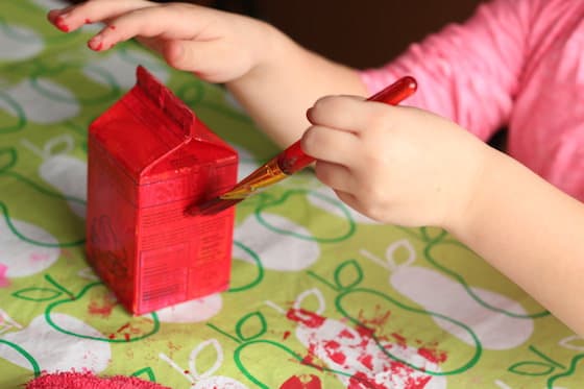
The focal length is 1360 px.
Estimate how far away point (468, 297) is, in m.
0.703
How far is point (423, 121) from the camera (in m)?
0.590
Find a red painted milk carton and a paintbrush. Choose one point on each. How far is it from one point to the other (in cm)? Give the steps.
Red painted milk carton: at (155, 200), depth ≈ 62.4 cm
Paintbrush: at (289, 160), depth ≈ 58.7 cm
Gap in the image plane ≈ 6.4 cm
Depth gap = 62.4 - 58.7 = 3.7 cm
Total distance = √(gap in the image plane² + depth gap²) = √(6.4² + 3.7²) = 7.4 cm
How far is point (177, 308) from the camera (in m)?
0.665
